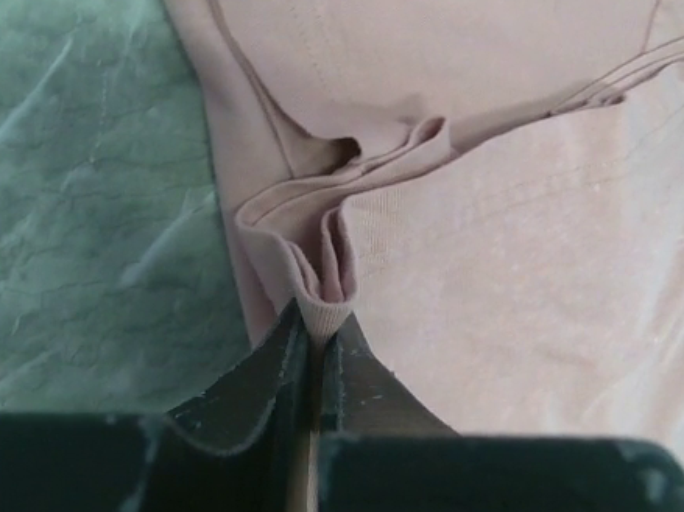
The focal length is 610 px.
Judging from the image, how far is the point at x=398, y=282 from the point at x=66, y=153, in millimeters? They're about 95 mm apart.
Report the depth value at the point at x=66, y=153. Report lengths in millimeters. Estimated at 137 mm.
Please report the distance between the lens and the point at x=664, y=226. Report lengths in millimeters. Roughly 251 mm from the viewpoint.
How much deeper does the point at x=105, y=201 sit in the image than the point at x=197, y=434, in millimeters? 74 mm.
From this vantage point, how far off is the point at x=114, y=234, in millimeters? Around 148 mm.
